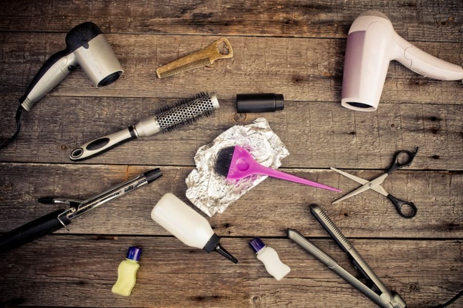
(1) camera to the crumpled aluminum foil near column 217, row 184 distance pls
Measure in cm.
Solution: 85.0
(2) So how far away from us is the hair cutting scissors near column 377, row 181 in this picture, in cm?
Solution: 85.5
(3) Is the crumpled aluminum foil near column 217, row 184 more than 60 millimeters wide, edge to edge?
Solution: Yes.
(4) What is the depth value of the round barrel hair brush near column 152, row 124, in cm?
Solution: 83.1
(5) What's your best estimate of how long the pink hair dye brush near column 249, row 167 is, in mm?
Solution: 203
